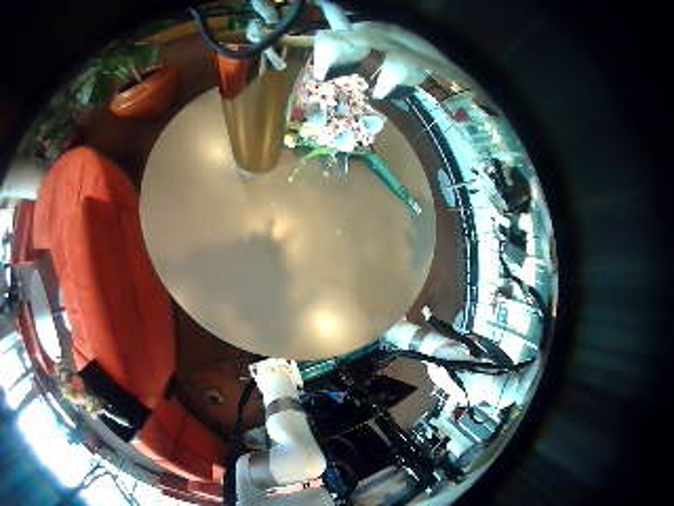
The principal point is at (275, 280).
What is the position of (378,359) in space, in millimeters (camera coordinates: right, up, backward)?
(392, -299, -488)

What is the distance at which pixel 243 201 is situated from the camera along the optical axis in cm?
30.9

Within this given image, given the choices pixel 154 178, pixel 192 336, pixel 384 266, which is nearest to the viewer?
pixel 154 178

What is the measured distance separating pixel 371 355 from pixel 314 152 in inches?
26.00

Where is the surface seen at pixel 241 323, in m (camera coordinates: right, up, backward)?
(-0.074, -0.097, -0.341)

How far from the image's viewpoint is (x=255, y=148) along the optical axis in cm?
21.7

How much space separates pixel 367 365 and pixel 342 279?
373 millimetres

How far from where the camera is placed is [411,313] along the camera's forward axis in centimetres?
136.6

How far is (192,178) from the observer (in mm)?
285

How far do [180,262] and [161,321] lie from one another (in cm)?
75.2

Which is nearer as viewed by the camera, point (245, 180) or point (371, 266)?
point (245, 180)

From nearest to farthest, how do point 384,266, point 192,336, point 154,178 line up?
point 154,178
point 384,266
point 192,336

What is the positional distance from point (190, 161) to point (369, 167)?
457 millimetres

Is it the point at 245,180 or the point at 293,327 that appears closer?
the point at 245,180

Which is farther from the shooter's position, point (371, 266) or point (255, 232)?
point (371, 266)

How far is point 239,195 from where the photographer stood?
30.6 cm

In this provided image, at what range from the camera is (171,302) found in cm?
101.9

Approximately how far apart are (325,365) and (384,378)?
0.957ft

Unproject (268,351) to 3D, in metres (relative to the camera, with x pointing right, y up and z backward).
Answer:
(-0.014, -0.170, -0.359)

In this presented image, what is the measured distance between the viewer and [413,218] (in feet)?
1.190

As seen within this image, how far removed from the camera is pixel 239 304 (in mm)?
336

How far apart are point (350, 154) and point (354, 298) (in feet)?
1.252

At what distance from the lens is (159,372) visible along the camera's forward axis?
2.369ft
